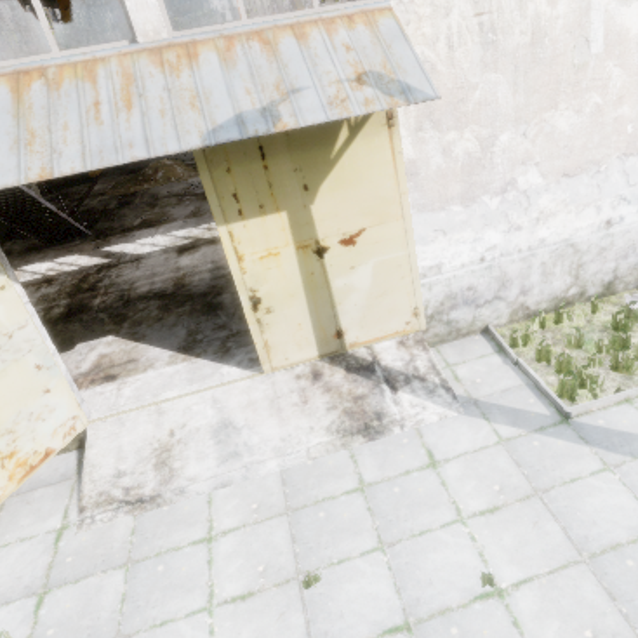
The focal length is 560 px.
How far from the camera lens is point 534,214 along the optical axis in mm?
8904

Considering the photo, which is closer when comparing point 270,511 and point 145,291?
point 270,511

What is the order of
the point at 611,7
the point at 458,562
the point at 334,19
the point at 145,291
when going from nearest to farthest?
1. the point at 458,562
2. the point at 334,19
3. the point at 611,7
4. the point at 145,291

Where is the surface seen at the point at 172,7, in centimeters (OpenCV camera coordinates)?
(-580, -1281, 2428)

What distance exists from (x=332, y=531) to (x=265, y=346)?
11.1 feet

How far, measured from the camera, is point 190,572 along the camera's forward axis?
22.3ft

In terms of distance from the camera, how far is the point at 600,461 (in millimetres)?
6660

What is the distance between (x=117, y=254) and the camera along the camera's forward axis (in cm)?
1643

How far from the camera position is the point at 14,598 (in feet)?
23.4

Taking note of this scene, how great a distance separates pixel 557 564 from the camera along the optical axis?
5.64 m

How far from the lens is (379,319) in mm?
9302

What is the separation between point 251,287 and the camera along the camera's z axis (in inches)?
342

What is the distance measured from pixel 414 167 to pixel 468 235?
1.49 meters

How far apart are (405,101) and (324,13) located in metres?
1.91

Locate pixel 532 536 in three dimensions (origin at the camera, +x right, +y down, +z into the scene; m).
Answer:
(2.45, 2.48, 6.00)

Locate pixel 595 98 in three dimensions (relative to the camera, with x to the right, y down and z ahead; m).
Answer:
(4.31, -3.42, 8.18)

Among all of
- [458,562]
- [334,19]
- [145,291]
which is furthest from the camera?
[145,291]

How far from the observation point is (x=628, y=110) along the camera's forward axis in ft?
27.4

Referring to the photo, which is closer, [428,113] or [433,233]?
[428,113]

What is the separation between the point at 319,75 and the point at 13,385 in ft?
18.9

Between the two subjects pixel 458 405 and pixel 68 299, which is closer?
pixel 458 405

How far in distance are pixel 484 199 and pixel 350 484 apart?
15.9 ft

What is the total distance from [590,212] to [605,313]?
185 cm
